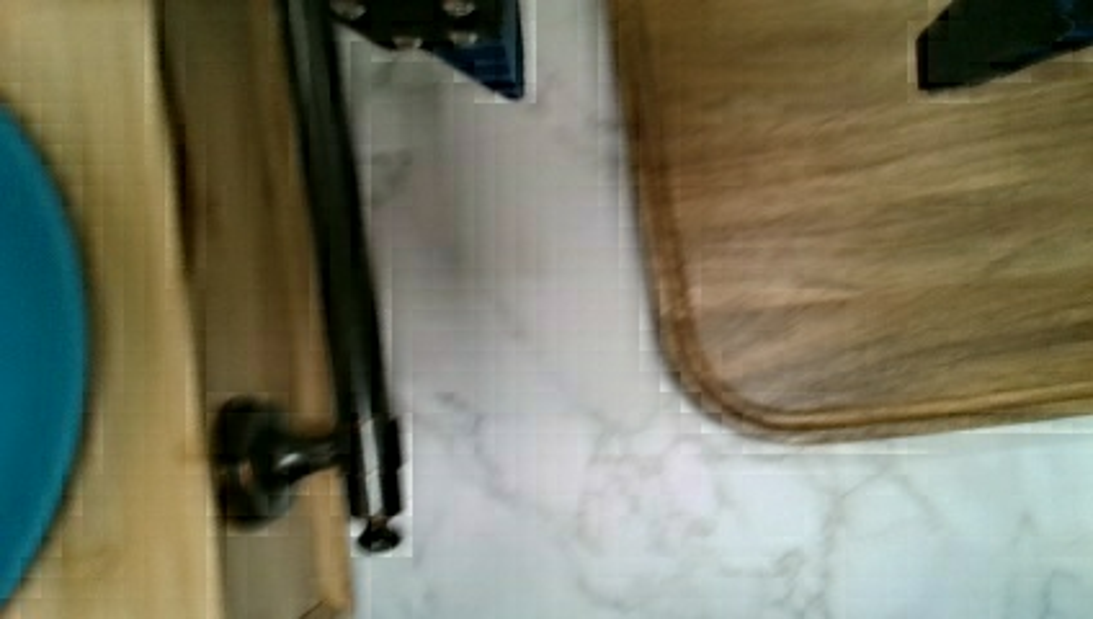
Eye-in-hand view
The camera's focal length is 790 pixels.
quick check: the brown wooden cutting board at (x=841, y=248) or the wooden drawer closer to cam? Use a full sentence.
Of the brown wooden cutting board at (x=841, y=248) and the wooden drawer, nearest the camera position is the wooden drawer.
